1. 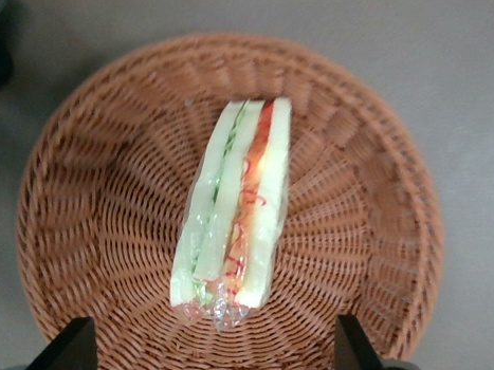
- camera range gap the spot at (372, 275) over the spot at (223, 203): 6.2 centimetres
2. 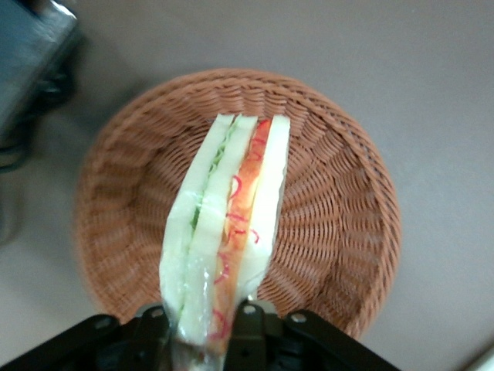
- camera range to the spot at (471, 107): 28.7 centimetres
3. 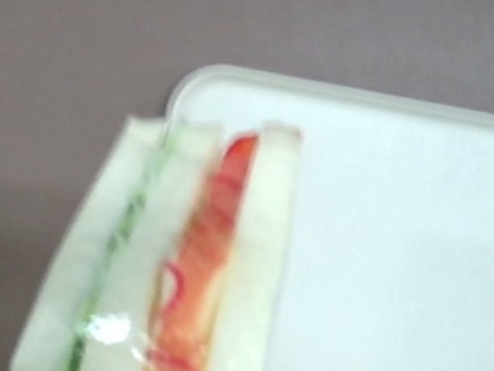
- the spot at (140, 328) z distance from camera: 13.3 centimetres
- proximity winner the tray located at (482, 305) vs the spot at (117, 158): the spot at (117, 158)
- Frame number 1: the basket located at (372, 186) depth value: 29.3 centimetres
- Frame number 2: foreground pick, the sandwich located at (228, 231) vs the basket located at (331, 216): the sandwich
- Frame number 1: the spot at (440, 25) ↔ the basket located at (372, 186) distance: 12.8 centimetres
